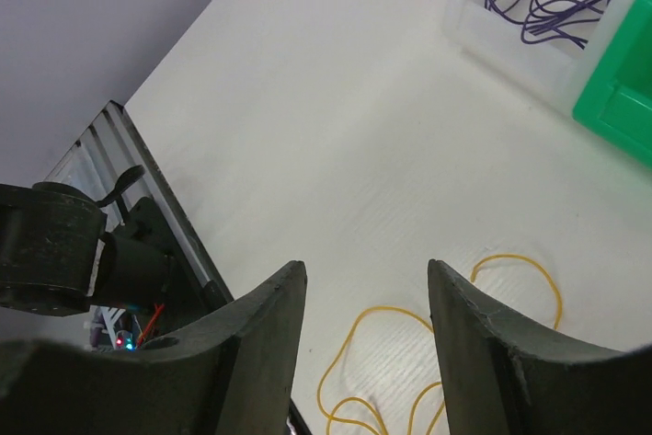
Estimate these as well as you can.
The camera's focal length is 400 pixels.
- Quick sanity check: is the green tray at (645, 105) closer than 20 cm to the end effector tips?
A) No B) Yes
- B
